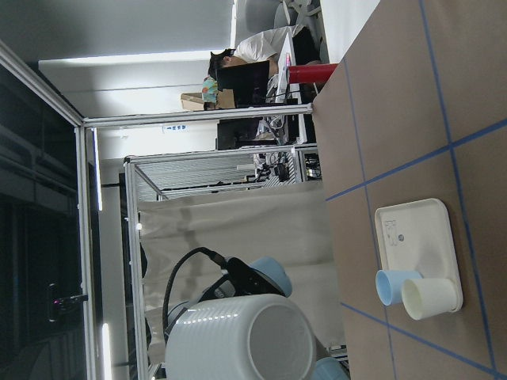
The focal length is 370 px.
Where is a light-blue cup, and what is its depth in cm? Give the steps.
Pixel: (390, 281)
Opposite edges: (398, 271), (398, 302)
Size in pixels = 302 - 271 = 31 px
True size ~ 6.6 cm
Depth = focal length * true size / size in pixels = 370 * 6.6 / 31 = 78.8 cm
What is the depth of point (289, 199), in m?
2.020
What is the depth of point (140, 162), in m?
2.093
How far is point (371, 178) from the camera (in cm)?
101.4
